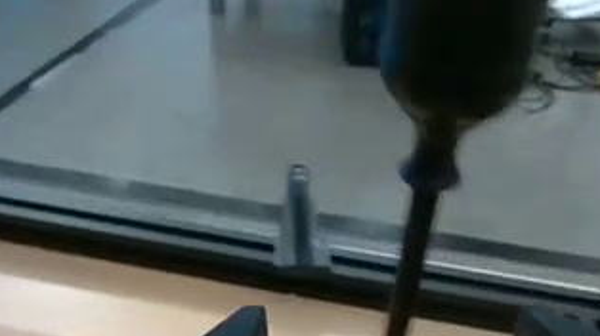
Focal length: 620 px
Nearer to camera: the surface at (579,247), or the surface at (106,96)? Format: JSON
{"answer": "surface at (579,247)"}
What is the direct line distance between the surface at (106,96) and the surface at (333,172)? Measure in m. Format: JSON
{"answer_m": 0.91}
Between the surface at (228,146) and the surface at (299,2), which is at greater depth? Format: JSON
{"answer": "surface at (299,2)"}
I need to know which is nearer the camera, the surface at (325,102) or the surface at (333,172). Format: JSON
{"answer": "surface at (333,172)"}
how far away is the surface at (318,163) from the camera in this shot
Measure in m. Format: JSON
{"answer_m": 1.97}
